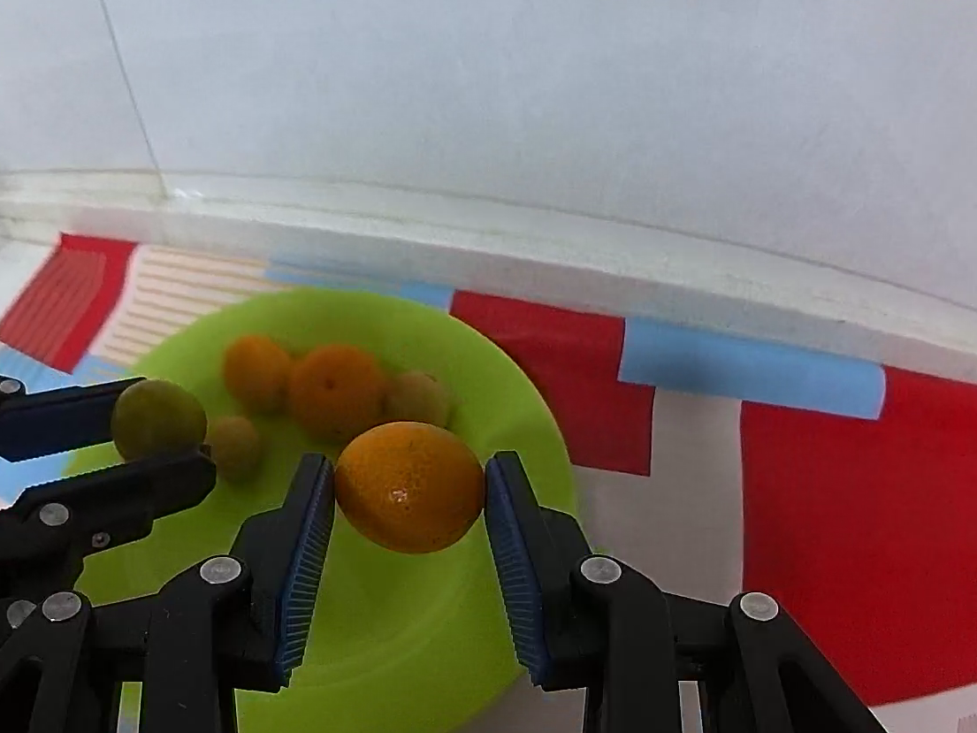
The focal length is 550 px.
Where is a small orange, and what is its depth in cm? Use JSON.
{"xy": [408, 480], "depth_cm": 10.8}
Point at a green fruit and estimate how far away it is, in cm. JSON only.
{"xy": [157, 416], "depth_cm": 13.8}
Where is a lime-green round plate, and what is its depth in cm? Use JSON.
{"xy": [408, 644], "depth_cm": 16.8}
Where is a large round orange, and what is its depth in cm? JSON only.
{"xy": [255, 361], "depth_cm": 23.1}
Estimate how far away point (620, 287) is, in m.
0.24
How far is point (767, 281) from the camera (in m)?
0.22
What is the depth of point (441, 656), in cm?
16.0
